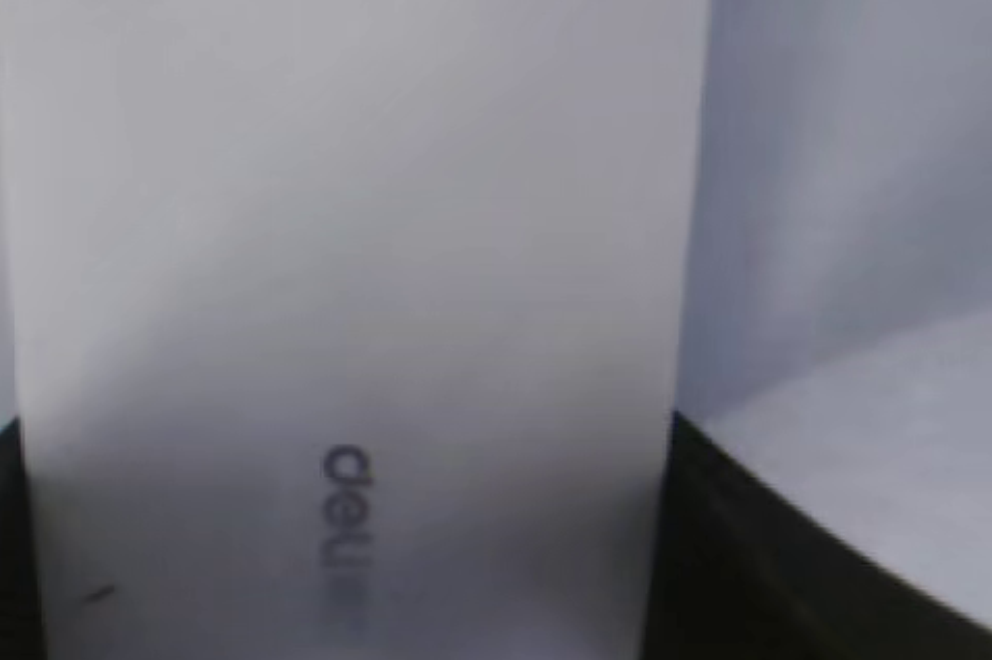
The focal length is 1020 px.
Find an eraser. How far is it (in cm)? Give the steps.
Location: (347, 258)
Edges: (11, 283), (683, 283)
Size in pixels = 683 − 11 = 672 px
Actual size ≈ 6.0 cm
Distance = focal length × actual size / size in pixels = 1020 × 6.0 / 672 = 9.1 cm
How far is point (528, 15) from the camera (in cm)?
8.4
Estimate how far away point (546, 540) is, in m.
0.098
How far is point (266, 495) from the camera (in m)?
0.096
